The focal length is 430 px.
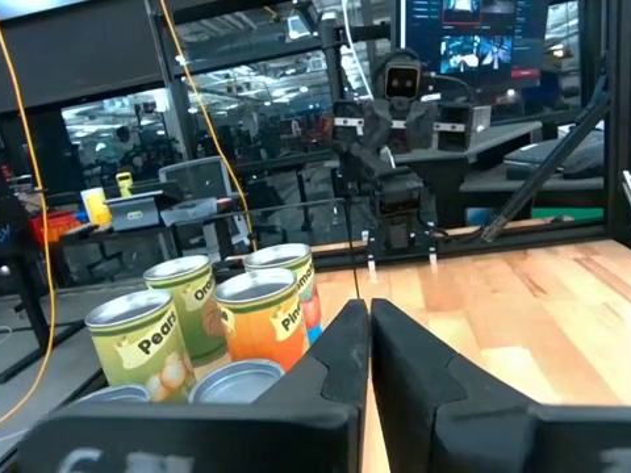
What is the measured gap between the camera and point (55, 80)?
119.90 inches

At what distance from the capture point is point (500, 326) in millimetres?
491

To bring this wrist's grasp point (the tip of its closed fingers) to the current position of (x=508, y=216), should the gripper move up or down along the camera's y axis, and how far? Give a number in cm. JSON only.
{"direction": "up", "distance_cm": 5.5}

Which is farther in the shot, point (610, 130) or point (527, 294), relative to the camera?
point (610, 130)

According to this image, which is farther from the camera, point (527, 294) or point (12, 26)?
point (12, 26)

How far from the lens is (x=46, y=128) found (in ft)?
10.799

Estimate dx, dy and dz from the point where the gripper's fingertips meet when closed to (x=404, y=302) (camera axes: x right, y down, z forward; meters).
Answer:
(0.113, 0.074, 0.491)

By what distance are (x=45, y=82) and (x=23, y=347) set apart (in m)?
1.838

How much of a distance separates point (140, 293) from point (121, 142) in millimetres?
3335

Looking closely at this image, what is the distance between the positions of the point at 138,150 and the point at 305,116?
4.391ft

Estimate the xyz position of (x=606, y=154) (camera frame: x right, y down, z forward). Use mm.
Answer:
(475, -134, 679)

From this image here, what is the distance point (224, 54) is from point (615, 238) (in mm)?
3277

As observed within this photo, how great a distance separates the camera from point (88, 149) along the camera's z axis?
333.4cm

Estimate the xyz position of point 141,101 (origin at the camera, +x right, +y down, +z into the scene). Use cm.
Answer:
(-131.8, -102.0, 325.3)

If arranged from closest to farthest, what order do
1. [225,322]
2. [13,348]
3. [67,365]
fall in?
[225,322], [67,365], [13,348]

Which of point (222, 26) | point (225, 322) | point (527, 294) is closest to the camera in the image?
point (225, 322)

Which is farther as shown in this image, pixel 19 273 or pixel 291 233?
pixel 291 233

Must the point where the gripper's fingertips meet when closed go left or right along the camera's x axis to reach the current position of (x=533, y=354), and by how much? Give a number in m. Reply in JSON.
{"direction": "right", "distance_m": 0.211}

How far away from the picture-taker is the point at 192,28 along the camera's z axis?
3.325 meters

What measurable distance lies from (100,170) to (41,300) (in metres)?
1.062

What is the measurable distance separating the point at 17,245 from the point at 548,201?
7.710ft

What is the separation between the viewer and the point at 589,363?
1.305 feet

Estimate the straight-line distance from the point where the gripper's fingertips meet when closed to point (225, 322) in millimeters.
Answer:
241

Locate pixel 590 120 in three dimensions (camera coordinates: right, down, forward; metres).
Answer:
(0.434, -0.183, 0.657)

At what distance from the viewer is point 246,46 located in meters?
3.364

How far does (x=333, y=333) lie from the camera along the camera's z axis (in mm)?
83

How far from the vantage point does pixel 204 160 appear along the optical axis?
9.316 ft
